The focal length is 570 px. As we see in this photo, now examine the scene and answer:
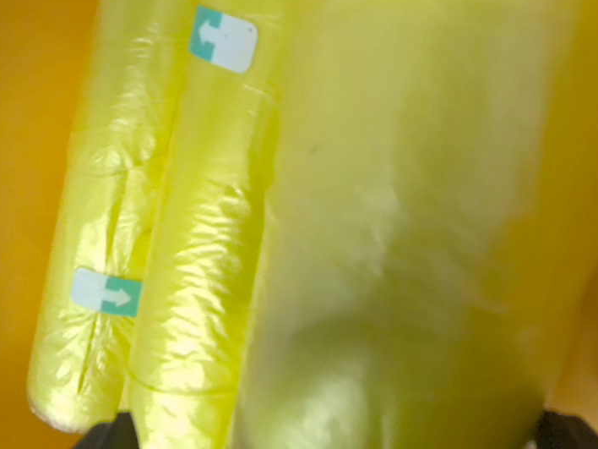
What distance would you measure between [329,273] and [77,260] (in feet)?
0.302

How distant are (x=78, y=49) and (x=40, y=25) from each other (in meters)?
0.012

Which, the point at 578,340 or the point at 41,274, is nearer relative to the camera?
the point at 578,340

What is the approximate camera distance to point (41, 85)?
17.2 centimetres

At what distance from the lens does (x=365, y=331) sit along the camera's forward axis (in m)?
0.087

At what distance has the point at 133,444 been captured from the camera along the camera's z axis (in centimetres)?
10.5

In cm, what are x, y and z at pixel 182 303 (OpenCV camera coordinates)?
(-2.4, 1.4, 12.4)

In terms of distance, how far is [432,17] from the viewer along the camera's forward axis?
0.242ft

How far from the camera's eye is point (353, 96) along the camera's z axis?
8.2cm

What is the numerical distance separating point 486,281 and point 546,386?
23 mm

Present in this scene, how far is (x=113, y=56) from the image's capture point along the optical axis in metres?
0.142

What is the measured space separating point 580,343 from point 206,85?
0.298 feet

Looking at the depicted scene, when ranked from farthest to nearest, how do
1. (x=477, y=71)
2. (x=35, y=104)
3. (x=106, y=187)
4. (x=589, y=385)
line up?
(x=35, y=104), (x=106, y=187), (x=589, y=385), (x=477, y=71)

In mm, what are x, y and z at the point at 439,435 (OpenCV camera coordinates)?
(21, 28, 88)

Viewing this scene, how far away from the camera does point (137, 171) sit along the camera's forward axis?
0.473 feet

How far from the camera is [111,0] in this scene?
0.140 m

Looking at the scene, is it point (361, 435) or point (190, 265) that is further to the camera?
point (190, 265)

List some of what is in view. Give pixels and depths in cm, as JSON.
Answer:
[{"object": "yellow roll", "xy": [425, 201], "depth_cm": 8.0}]
